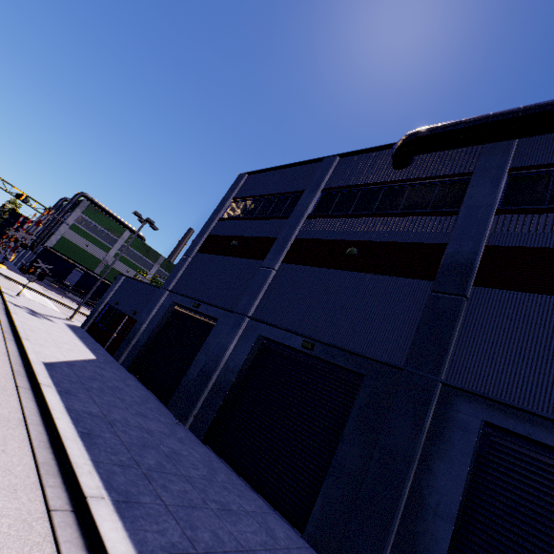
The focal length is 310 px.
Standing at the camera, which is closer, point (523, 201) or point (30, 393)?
point (30, 393)

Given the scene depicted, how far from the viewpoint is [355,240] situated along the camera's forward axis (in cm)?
1246

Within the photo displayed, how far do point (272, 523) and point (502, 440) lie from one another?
229 inches

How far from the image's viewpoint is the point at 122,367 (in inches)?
664

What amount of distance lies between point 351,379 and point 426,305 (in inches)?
129

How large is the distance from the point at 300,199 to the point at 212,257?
6.42 m

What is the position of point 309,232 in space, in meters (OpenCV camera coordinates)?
(1.57, -2.13, 14.51)

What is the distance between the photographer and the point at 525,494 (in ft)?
20.0

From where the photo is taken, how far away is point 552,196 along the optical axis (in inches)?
351

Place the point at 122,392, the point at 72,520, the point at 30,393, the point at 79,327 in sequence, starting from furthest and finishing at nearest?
the point at 79,327
the point at 122,392
the point at 30,393
the point at 72,520

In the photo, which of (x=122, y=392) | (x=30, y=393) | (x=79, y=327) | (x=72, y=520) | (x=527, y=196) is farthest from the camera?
(x=79, y=327)

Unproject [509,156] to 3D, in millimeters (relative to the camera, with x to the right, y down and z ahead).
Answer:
(7939, -4089, 10179)

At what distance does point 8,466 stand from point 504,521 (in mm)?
9338

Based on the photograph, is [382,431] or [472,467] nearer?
[472,467]

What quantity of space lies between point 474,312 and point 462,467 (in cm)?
390

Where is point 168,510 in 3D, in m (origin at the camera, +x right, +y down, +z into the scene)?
(-2.02, 4.37, 5.74)

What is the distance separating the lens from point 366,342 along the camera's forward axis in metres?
9.65

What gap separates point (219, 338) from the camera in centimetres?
1364

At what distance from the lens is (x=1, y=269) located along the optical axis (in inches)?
1417

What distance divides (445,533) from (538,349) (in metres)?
4.58

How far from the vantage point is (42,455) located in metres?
5.81

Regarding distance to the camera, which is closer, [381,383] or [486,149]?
[381,383]

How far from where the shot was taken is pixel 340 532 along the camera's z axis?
23.9ft
